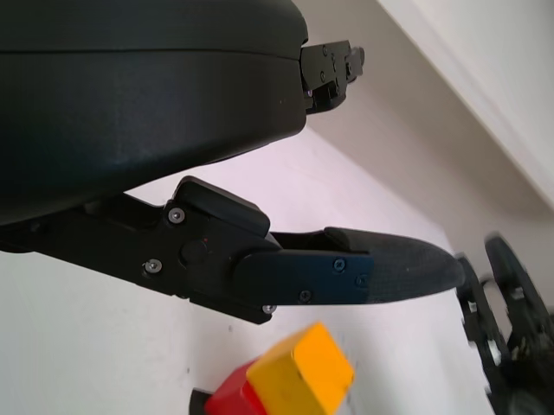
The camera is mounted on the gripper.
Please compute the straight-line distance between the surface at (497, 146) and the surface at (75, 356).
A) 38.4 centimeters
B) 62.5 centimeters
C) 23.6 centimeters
B
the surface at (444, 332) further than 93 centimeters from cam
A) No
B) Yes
A
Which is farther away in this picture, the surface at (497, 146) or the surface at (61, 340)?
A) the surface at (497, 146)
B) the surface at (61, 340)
A
